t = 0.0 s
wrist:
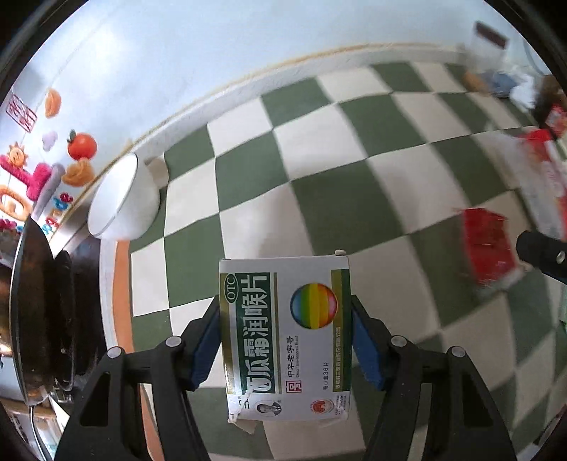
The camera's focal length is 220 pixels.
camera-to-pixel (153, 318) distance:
19 cm
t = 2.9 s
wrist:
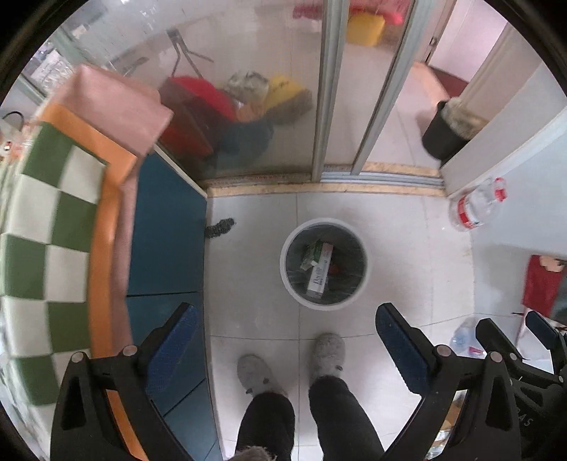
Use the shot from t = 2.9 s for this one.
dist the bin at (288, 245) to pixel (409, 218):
60 cm
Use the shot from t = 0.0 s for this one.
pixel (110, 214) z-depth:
22 cm
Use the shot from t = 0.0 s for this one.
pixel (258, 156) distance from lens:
22 cm
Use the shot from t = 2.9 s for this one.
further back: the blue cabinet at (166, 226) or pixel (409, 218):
Pixel (409, 218)
